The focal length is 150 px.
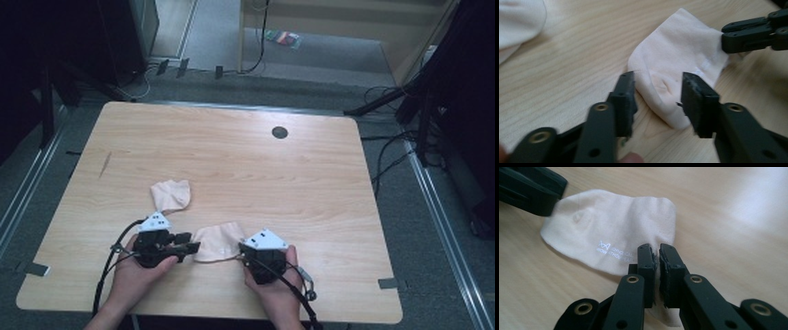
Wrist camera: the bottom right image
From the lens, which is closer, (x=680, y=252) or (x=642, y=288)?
(x=642, y=288)

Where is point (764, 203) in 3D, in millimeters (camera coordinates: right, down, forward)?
(133, -49, 161)

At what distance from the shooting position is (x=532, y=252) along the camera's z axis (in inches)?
5.35

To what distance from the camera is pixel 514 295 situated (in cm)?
11.7

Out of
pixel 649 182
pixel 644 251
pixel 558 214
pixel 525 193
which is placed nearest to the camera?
pixel 644 251

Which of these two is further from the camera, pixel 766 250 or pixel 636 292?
pixel 766 250

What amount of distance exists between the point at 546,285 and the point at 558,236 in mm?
42

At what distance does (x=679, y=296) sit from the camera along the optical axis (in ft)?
0.251

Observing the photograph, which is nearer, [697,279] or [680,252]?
[697,279]

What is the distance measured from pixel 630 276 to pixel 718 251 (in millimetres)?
96

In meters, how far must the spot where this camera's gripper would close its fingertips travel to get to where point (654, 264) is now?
0.024

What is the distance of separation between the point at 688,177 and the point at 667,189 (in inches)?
1.43

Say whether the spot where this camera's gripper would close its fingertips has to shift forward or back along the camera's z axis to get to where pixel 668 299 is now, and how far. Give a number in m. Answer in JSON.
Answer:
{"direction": "back", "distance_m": 0.035}

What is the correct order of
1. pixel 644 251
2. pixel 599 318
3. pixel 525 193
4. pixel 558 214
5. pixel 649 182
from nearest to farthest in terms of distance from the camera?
pixel 599 318
pixel 644 251
pixel 525 193
pixel 558 214
pixel 649 182

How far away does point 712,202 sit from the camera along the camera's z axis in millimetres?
164

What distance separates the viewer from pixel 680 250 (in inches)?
5.27

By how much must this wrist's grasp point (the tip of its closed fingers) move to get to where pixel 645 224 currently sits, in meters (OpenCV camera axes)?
(-0.007, -0.025, 0.000)

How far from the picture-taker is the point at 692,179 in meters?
0.183

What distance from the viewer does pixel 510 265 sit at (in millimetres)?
131

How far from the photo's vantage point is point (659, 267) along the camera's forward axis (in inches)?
3.61

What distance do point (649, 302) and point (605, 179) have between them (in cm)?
16.8

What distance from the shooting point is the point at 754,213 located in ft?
0.505

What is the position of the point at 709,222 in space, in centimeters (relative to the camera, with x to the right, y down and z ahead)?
(6.7, -2.6, 14.9)

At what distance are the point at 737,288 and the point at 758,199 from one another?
0.373ft

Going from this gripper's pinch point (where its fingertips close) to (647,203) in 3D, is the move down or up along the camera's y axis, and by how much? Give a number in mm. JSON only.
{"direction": "up", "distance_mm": 46}

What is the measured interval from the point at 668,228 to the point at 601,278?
0.067m

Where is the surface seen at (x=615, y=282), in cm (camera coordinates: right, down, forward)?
(-2.0, 2.4, 10.4)
